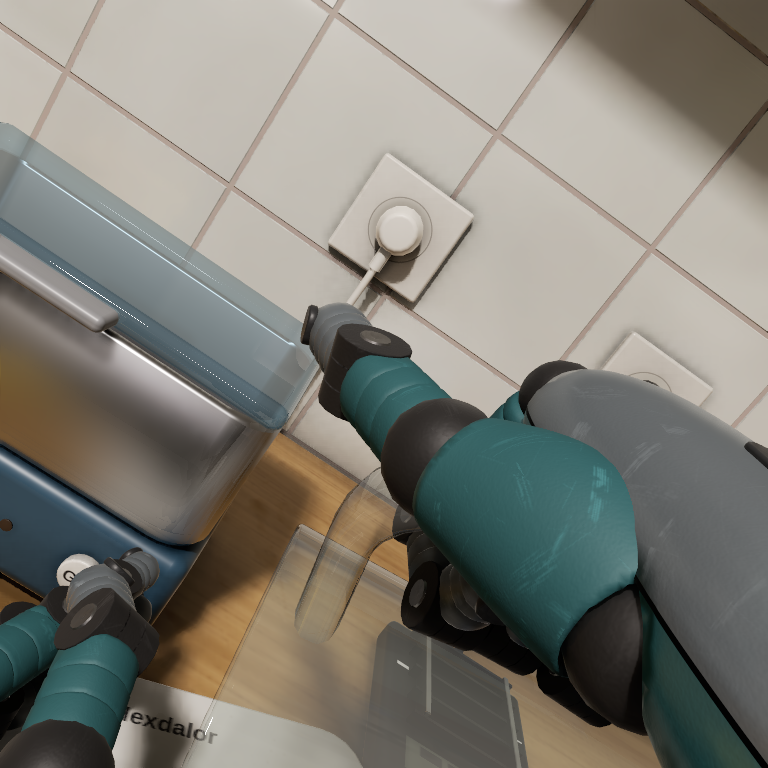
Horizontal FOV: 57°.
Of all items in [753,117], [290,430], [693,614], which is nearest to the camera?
[693,614]

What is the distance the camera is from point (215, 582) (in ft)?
1.311

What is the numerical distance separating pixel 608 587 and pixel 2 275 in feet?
0.843

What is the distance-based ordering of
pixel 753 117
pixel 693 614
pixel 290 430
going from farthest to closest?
pixel 290 430 → pixel 753 117 → pixel 693 614

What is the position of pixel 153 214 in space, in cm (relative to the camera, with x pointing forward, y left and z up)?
(57.4, 18.6, 13.7)

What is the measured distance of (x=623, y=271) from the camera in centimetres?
56.2

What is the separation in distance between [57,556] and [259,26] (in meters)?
0.413

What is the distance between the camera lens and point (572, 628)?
0.311 feet

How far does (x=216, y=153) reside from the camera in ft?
1.827

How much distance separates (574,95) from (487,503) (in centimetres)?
49.9

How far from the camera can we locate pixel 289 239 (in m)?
0.572

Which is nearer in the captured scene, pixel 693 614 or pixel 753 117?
pixel 693 614

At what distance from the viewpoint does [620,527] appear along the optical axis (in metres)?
0.095

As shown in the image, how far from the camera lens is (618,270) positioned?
22.12 inches

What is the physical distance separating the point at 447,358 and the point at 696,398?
0.204 m

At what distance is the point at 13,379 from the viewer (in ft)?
0.920

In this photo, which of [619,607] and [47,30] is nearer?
[619,607]

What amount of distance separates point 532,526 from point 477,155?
0.489 m

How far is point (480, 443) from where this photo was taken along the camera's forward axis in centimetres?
11.3

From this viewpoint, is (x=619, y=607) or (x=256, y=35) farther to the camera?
(x=256, y=35)

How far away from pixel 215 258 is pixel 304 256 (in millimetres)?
73

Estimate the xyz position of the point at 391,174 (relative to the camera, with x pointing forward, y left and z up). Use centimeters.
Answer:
(54.3, -0.6, 16.0)

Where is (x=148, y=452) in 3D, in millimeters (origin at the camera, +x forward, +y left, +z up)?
(285, 95, -28)
